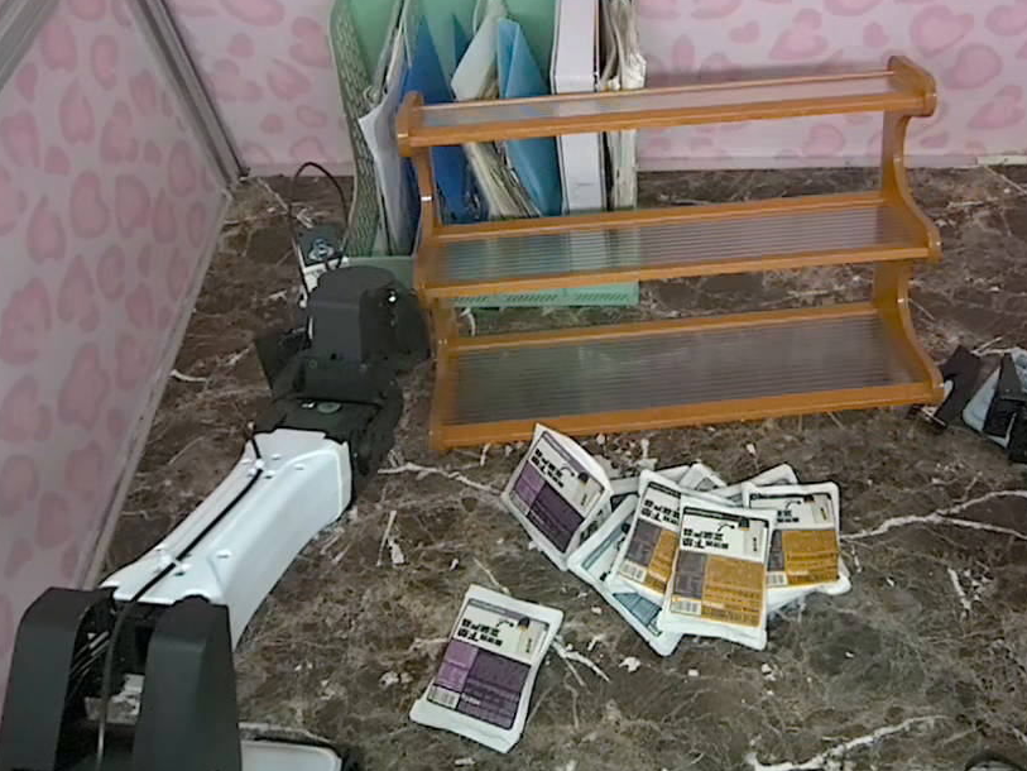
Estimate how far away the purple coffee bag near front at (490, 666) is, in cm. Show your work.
Real size ≈ 9.0 cm
Edges: (444, 647), (535, 686)
Size in pixels = √((535 − 444)² + (686 − 647)²) = 99 px
Focal length ≈ 940 px
Depth = focal length × real size ÷ size in pixels = 940 × 9.0 ÷ 99 = 85.5 cm
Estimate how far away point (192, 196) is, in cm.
121.0
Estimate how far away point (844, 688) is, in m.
0.831
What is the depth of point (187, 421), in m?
1.011
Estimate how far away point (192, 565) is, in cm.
48.4
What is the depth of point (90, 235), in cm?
98.1
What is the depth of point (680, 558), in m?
0.855
